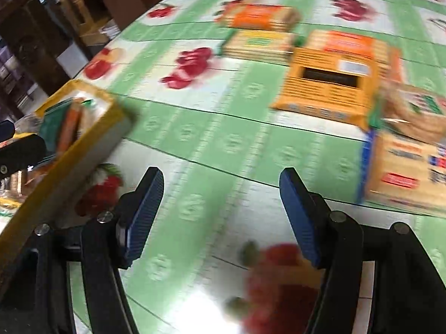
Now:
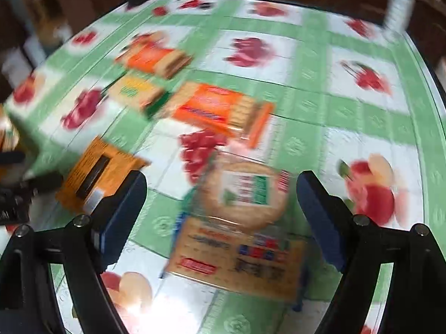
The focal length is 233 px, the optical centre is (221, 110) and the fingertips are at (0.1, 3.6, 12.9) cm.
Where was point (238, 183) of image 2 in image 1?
[414, 99]
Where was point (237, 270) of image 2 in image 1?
[432, 181]
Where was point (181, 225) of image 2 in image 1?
[373, 142]
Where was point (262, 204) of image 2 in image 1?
[440, 114]
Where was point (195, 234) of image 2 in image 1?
[391, 148]
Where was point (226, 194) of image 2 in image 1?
[411, 105]
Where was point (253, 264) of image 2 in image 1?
[443, 174]
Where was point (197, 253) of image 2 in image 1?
[397, 167]
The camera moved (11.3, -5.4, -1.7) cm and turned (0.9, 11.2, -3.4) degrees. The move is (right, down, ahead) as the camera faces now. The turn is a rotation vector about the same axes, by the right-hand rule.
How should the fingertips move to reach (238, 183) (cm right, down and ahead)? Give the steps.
Match in image 1: (414, 99)
Lens distortion: too large to triangulate
Estimated depth ≈ 18.7 cm
Right of the camera ≈ 1.4 cm
Down from the camera ≈ 6.1 cm
From the fingertips = (right, down, depth) − fingertips = (1.4, 6.1, 18.7) − (0.1, 3.6, 12.9) = (1.3, 2.5, 5.8) cm
Between the fingers? no
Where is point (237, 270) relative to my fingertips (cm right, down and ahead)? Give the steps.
Match in image 1: (432, 181)
Lens distortion: too large to triangulate
Estimated depth ≈ 14.7 cm
Right of the camera ≈ 1.3 cm
Down from the camera ≈ 12.3 cm
From the fingertips = (right, down, depth) − fingertips = (1.3, 12.3, 14.7) − (0.1, 3.6, 12.9) = (1.2, 8.7, 1.8) cm
Between the fingers? no
